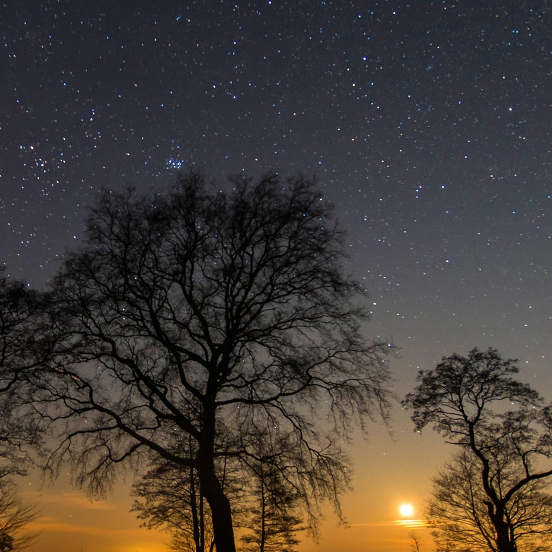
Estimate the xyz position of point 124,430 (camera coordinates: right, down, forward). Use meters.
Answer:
(-4.93, 5.02, 19.12)

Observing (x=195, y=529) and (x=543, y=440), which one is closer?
(x=543, y=440)

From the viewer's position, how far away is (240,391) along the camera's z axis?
19669mm

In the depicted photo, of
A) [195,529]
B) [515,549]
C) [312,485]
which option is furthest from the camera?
[195,529]

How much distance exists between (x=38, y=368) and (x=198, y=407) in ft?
17.2

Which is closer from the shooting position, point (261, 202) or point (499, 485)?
point (261, 202)

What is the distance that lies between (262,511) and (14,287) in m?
26.6

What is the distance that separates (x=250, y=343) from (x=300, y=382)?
92.9 inches

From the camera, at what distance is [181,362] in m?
20.1

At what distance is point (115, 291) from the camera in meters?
19.4

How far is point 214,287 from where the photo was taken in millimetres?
20811

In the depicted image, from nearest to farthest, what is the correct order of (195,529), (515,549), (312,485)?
(312,485) < (515,549) < (195,529)

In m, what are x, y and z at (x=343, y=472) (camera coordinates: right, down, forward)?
(2.12, 6.17, 18.29)

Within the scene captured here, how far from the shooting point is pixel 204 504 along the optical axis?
121 ft

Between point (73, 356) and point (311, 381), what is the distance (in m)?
7.67

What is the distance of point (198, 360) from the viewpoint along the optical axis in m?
20.3

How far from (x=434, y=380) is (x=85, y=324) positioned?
16.6 m

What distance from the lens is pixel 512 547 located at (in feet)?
87.3

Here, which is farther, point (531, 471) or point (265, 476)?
point (531, 471)

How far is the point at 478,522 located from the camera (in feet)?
96.8

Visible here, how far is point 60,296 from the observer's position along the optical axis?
1871 cm

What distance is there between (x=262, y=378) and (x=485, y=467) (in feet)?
45.0

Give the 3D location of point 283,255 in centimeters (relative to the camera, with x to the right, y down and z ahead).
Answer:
(28, -74, 2055)
